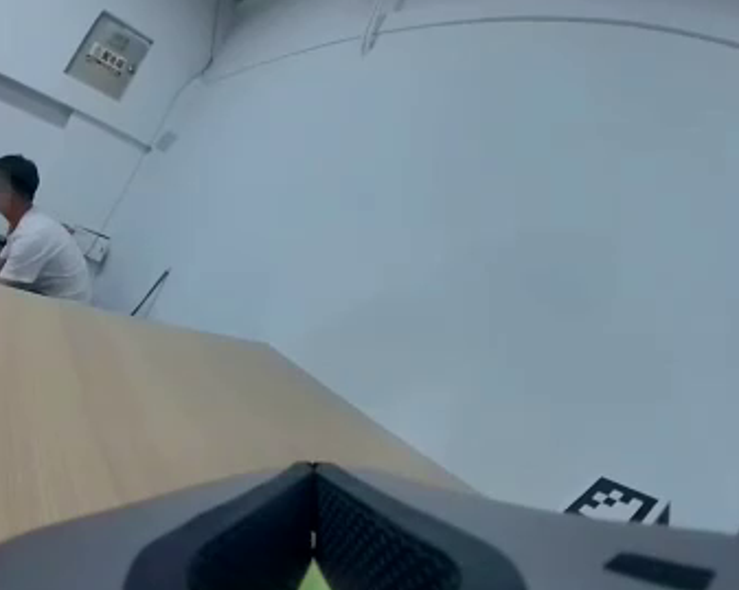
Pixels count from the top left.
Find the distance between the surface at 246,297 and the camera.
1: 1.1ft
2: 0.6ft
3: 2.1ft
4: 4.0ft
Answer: 4
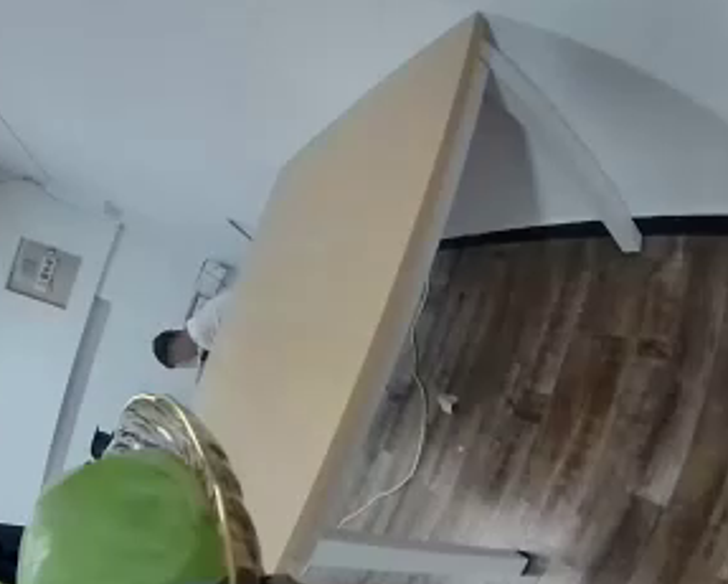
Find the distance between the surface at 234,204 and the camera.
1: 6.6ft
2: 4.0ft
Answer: 1
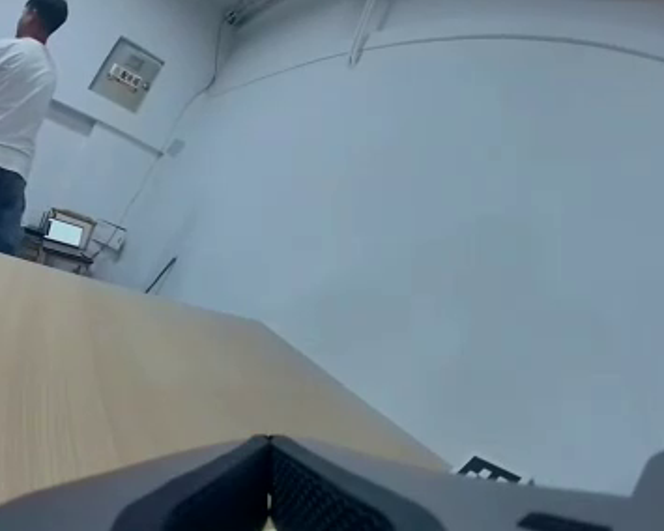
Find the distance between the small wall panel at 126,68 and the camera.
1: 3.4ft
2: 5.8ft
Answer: 2
